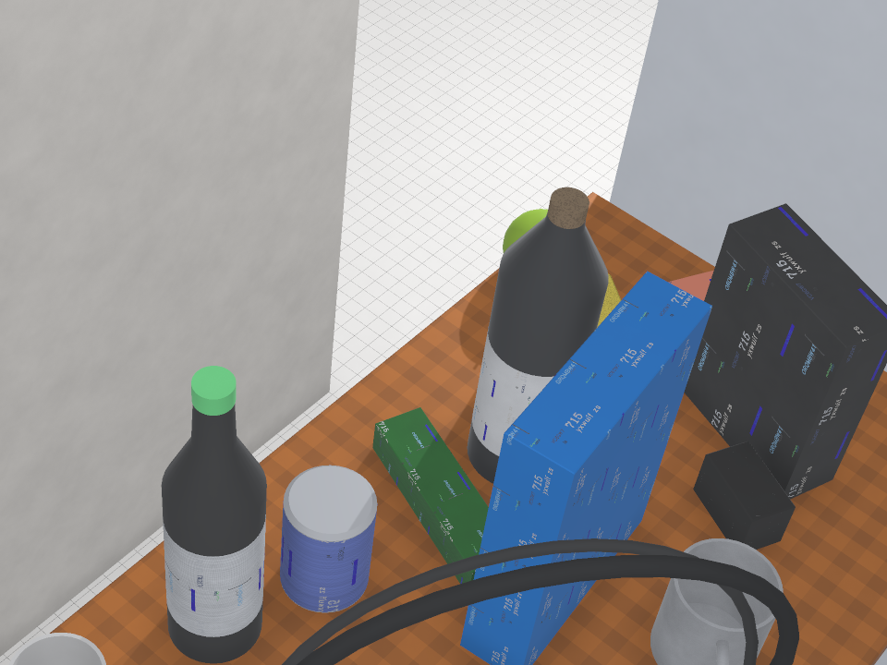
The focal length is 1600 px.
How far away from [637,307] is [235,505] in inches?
13.08

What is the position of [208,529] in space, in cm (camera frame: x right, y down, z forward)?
(-16.8, 14.1, 113.7)

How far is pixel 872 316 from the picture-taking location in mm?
1308

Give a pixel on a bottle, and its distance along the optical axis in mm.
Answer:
(214, 530), 1138 mm

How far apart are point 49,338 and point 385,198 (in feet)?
3.25

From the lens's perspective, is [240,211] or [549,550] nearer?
[549,550]

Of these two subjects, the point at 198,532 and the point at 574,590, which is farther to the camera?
the point at 574,590

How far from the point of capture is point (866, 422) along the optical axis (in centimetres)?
151.6

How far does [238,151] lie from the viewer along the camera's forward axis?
176.9cm

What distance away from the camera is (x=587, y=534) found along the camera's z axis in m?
1.23

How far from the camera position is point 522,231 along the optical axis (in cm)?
155.1

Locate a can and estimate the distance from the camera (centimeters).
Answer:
[327, 538], 123.4 centimeters

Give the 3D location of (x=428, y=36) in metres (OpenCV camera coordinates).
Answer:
(-0.028, -0.535, 2.885)

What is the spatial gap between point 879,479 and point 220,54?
77.8cm

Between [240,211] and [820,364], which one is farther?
[240,211]

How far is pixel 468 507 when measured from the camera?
1356mm

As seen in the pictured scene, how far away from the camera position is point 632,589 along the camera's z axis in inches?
53.55

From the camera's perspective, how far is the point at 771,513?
136.3 centimetres

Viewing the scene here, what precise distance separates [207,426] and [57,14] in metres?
0.51
